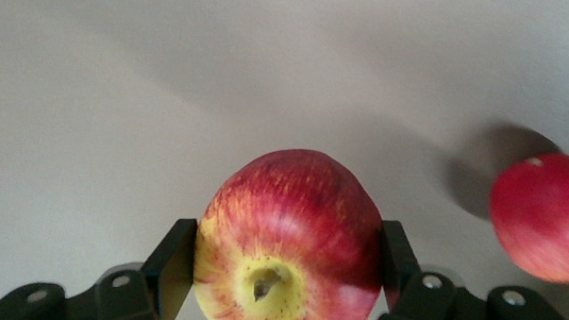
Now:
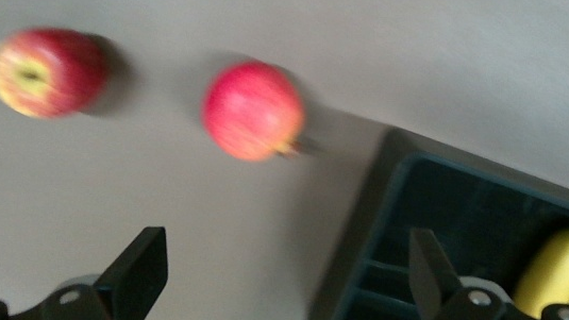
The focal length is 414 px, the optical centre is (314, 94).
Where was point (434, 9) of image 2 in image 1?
out of view
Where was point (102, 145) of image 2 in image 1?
hidden
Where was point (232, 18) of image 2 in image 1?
[543, 90]
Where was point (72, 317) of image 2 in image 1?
on the gripper
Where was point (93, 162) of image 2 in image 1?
hidden
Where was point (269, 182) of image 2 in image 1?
[507, 272]
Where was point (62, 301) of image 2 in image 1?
on the gripper
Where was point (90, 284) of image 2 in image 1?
on the gripper
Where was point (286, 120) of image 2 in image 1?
out of view
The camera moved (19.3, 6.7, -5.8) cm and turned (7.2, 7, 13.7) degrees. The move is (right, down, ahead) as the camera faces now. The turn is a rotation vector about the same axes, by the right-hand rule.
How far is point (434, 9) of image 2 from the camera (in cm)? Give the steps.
In image 1: out of view, so can't triangulate
Estimated depth ≈ 35.9 cm
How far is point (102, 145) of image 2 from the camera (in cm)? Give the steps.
In image 1: hidden, so can't triangulate
Estimated depth ≈ 37.9 cm
